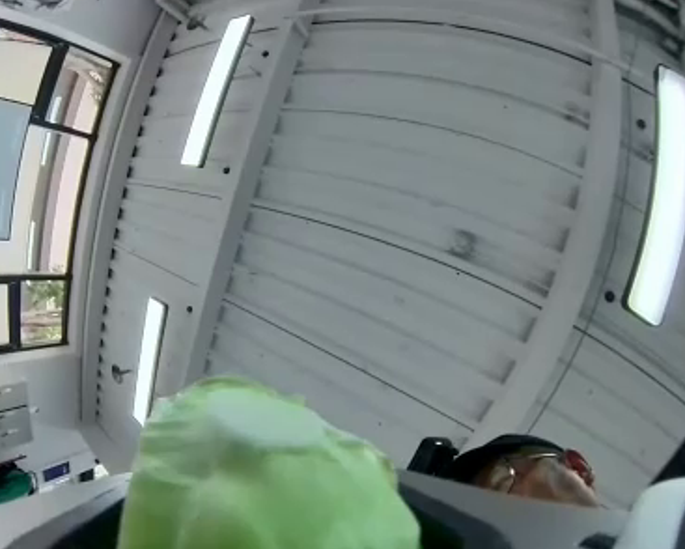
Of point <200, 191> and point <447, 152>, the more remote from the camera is point <200, 191>.
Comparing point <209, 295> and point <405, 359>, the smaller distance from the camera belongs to point <405, 359>.
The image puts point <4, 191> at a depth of 125 cm.
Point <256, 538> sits 4 cm from the camera.
